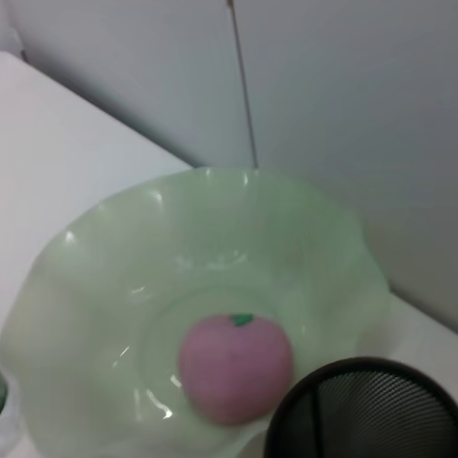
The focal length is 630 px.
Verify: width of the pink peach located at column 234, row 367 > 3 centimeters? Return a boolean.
True
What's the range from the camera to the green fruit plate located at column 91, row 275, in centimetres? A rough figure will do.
41
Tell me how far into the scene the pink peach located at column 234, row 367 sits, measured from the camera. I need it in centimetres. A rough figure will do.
34
